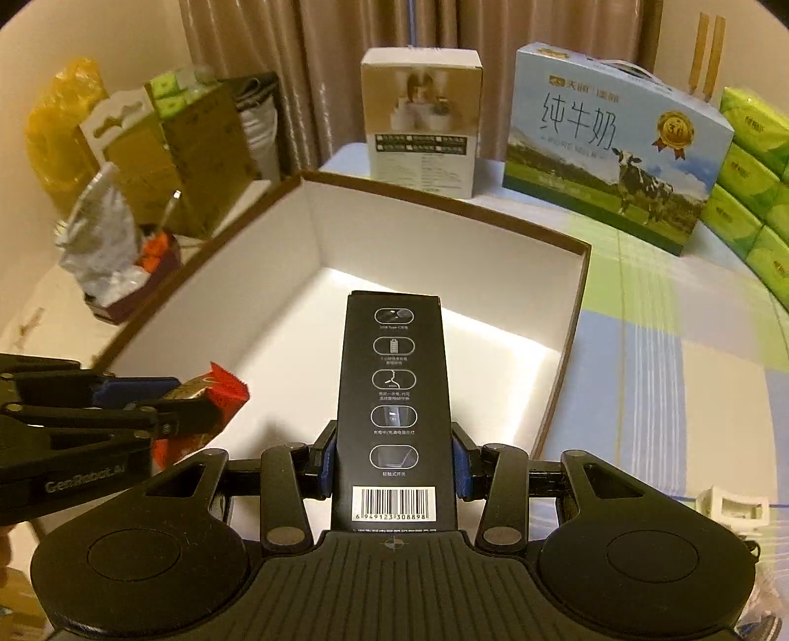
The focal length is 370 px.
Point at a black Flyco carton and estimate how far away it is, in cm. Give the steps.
Position in the image: (391, 395)
Edge pixels: (337, 411), (449, 413)
Apparent span = sqrt((449 - 337)**2 + (413 - 411)**2) = 112 px
True span ~ 3.7 cm
Distance from the camera = focal length * true span / apparent span = 370 * 3.7 / 112 = 12.2 cm
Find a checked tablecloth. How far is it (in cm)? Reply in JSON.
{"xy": [690, 355], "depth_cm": 29.3}
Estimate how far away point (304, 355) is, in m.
0.316
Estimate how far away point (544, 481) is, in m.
0.082
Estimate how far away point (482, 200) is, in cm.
44.6
